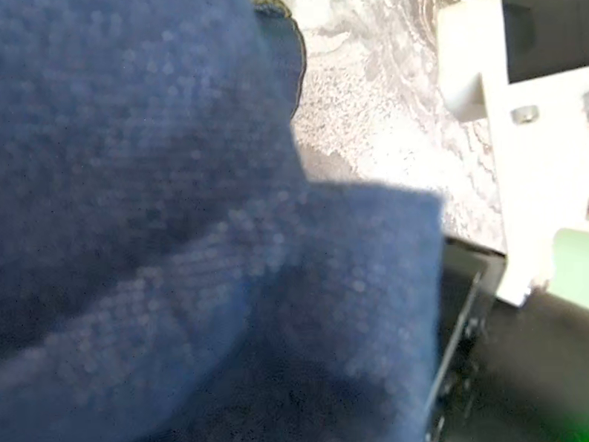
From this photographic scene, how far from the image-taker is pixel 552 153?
0.519 feet

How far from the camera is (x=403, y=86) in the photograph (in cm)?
29.4

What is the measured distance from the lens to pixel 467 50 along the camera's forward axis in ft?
0.541

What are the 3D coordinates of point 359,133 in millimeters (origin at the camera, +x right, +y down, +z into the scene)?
(33, -44, 275)

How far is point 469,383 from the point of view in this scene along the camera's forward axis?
144mm

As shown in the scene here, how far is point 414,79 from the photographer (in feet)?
0.981

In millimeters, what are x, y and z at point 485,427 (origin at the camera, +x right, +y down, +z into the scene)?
(51, 53, 144)

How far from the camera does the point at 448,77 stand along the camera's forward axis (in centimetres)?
16.9

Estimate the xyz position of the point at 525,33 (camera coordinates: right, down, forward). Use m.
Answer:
(0.067, -0.052, 0.157)

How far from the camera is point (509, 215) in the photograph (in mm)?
156

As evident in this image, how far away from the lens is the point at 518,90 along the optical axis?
15.7cm

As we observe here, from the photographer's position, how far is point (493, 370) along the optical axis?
14.2 centimetres
